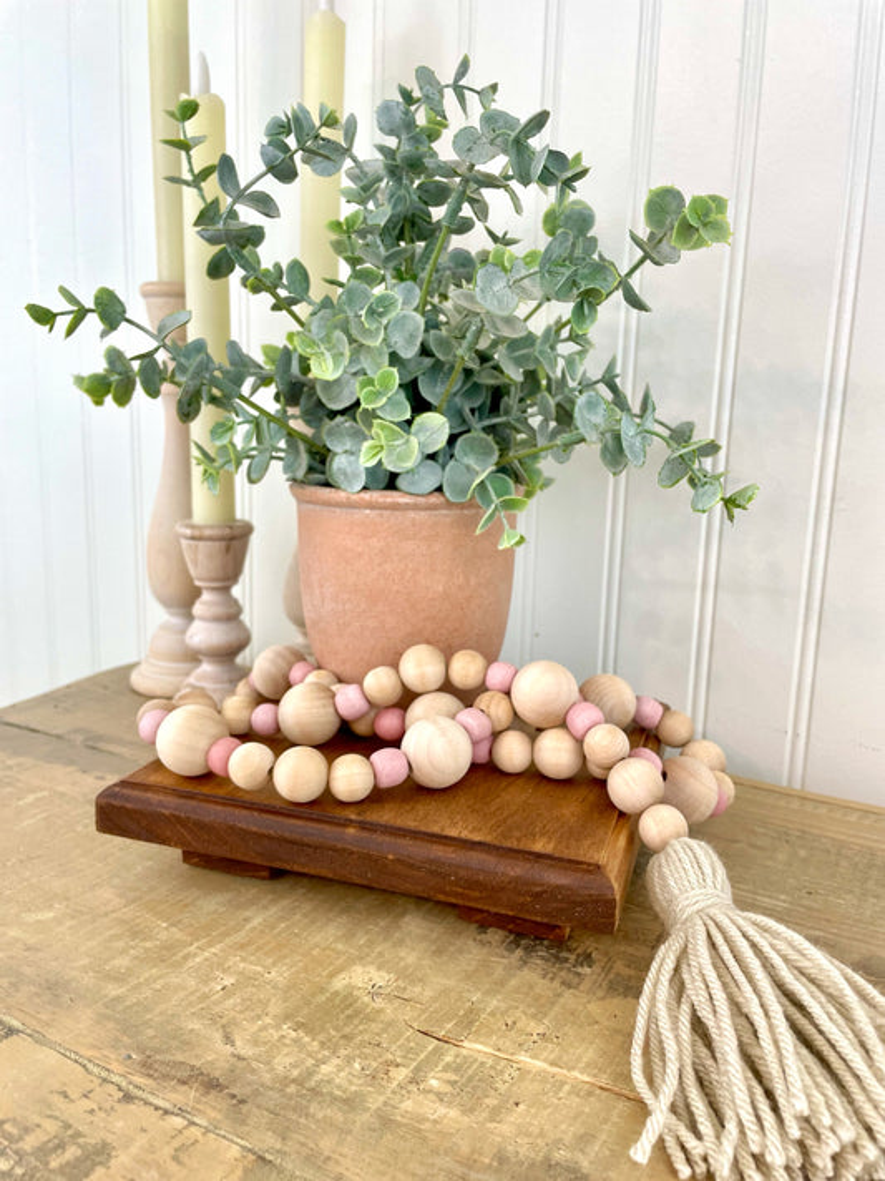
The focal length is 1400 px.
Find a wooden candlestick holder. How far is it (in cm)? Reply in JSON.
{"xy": [216, 603], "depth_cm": 71.7}
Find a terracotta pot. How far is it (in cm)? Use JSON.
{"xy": [397, 577], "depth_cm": 57.5}
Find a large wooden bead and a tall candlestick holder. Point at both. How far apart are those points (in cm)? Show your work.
Large wooden bead: pixel (543, 693), depth: about 54.9 cm
Tall candlestick holder: pixel (163, 534), depth: about 76.0 cm
Gap across the image: about 20.4 cm
Depth gap = 76.0 - 54.9 = 21.1 cm
Distance = sqrt(gap across the image^2 + depth gap^2) = sqrt(20.4^2 + 21.1^2) = 29.3 cm
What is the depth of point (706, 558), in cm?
68.5
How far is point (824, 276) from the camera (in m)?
0.632
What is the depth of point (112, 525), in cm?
94.8
